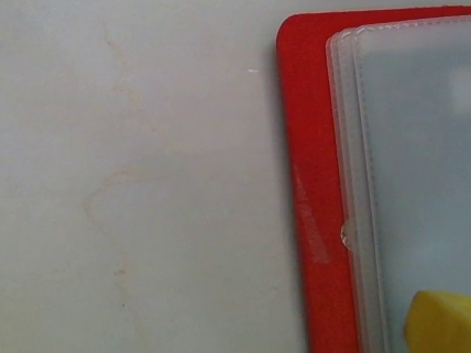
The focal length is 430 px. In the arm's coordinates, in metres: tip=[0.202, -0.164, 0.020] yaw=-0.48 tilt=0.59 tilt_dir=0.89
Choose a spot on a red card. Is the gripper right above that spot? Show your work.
Red card: at (305, 33)
Where the gripper would land: (185, 307)
Offset right in the picture ~ 0.029 m
Offset up in the picture ~ 0.065 m
Picture right, in the arm's axes = (cos(yaw), sin(yaw)) = (cos(-0.48), sin(-0.48)) = (0.887, -0.462)
Picture up, in the arm's axes = (-sin(yaw), cos(yaw)) = (0.462, 0.887)
Move = offset right * picture right + offset up * picture up = 0.029 * (0.887, -0.462) + 0.065 * (0.462, 0.887) = (0.056, 0.044) m
Goal = tip + move = (0.202, -0.164) + (0.056, 0.044) = (0.258, -0.120) m
Distance to move = sqrt(0.056**2 + 0.044**2) = 0.071 m
Lined up (within 0.02 m)? 0.071 >= 0.02, so no
